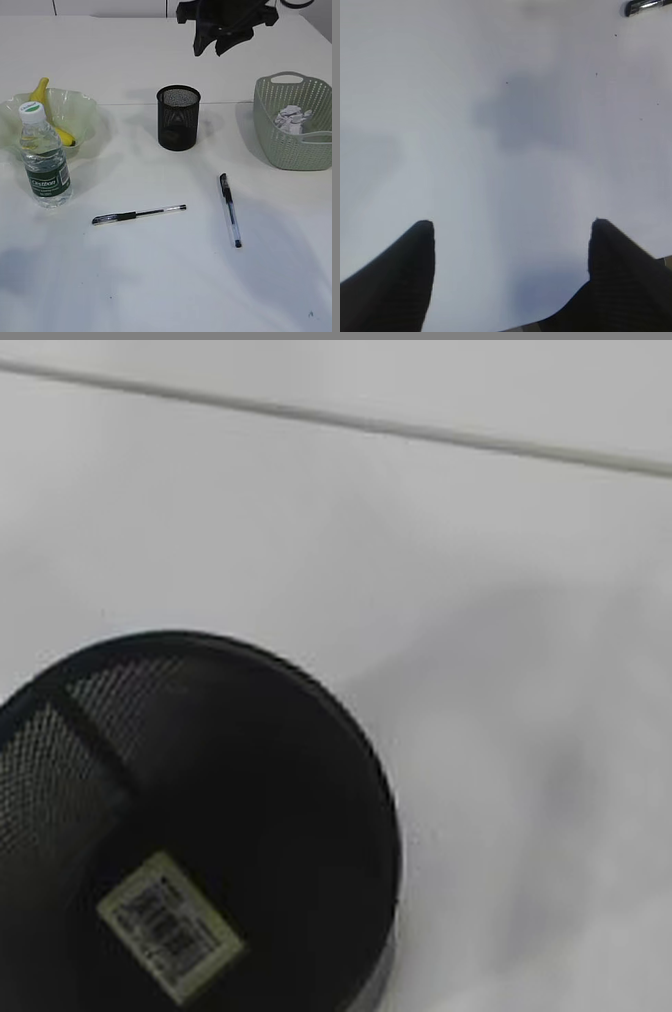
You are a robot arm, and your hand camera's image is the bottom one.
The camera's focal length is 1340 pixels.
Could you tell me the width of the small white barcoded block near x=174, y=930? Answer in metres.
0.023 m

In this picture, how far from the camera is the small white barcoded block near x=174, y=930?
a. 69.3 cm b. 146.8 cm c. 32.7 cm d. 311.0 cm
c

